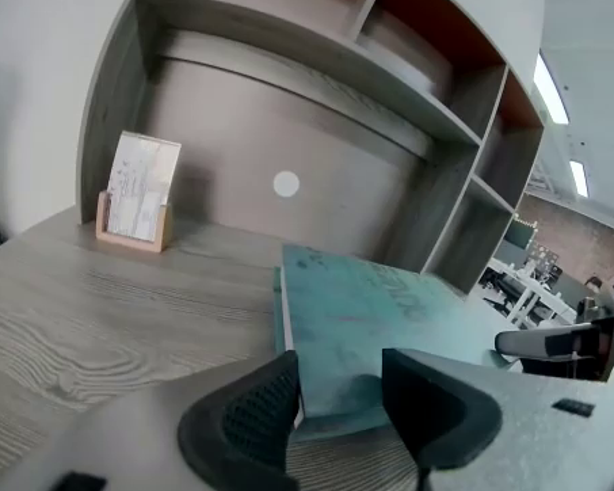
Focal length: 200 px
Q: in the picture how much farther away the surface at (420, 75) is than the surface at (317, 328)
(in cm)
A: Approx. 21.7 cm.
Q: If you measured from the camera, would the surface at (164, 273) or the surface at (412, 122) be closer?
A: The surface at (164, 273).
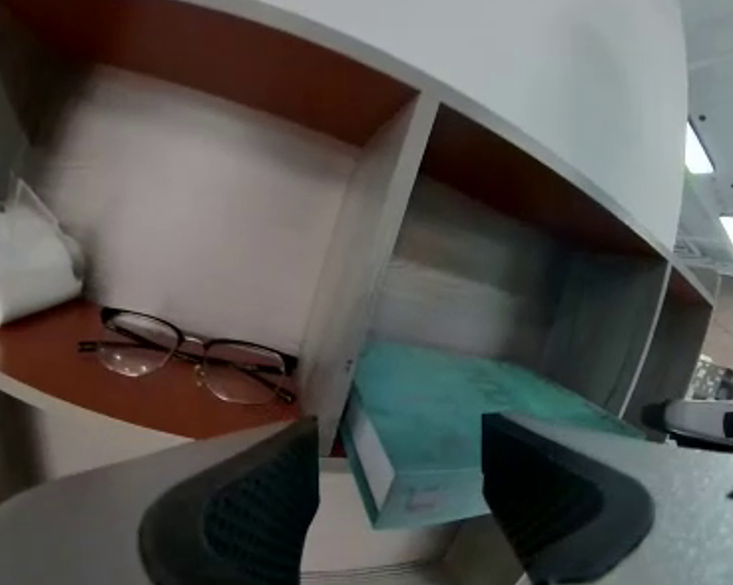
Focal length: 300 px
Q: If you measured from the camera, would the surface at (614, 34) or the surface at (425, 422) be closer?
A: The surface at (425, 422).
